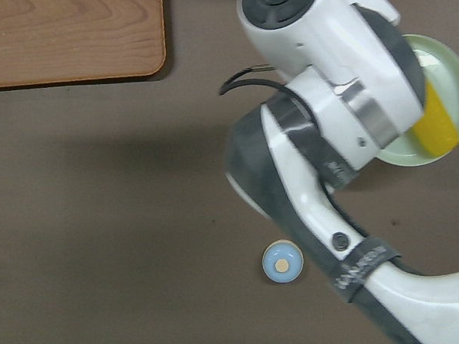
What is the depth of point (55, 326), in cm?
81.3
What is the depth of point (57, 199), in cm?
83.4
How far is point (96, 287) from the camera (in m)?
0.819
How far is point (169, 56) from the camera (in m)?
0.855
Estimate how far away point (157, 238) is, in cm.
83.7
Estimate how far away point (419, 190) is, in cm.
84.2
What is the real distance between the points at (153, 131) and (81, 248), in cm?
21.4
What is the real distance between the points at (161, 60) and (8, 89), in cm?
24.9
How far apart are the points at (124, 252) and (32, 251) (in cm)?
14.1
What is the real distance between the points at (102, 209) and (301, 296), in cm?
34.4
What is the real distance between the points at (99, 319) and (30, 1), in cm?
52.0
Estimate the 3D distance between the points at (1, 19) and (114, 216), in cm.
37.1
